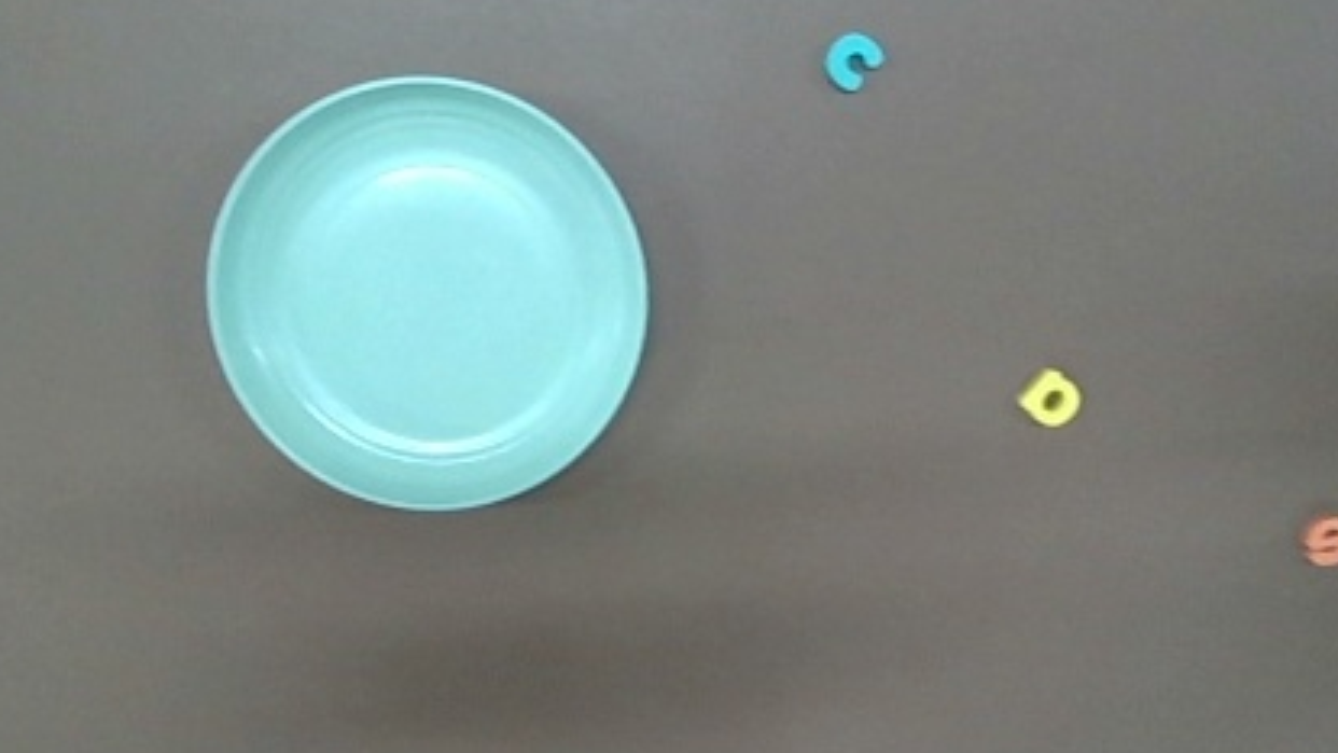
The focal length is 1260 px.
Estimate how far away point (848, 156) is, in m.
0.59
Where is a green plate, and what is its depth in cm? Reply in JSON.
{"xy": [424, 269], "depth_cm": 58.5}
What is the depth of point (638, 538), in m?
0.63
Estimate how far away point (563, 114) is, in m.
0.58
